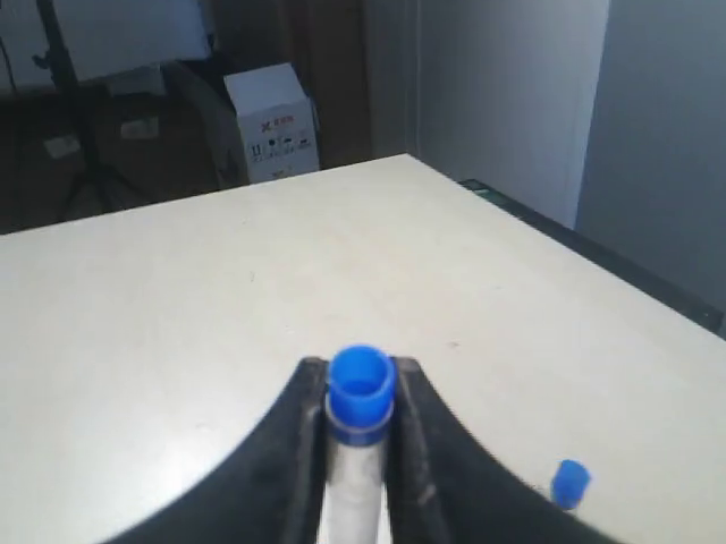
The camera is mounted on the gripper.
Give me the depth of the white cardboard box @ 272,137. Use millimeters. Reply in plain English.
Along the camera's viewing axis, the white cardboard box @ 272,137 is 1518 mm out.
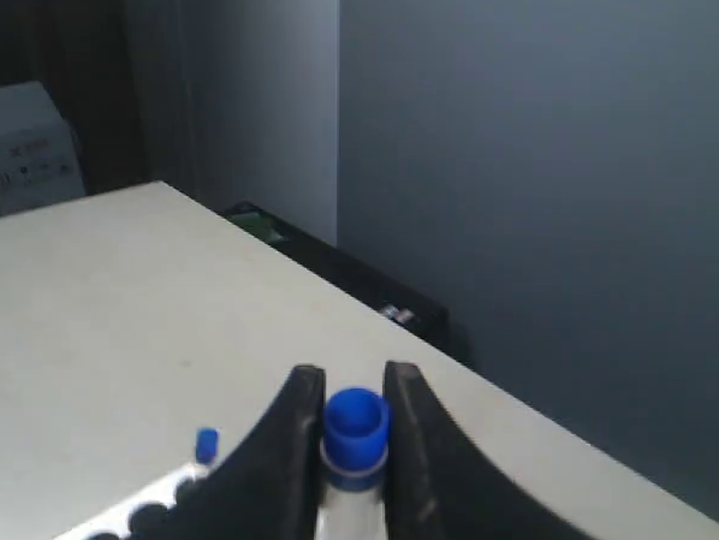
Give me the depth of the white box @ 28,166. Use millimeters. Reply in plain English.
Along the camera's viewing axis, the white box @ 28,166 is 1458 mm out.
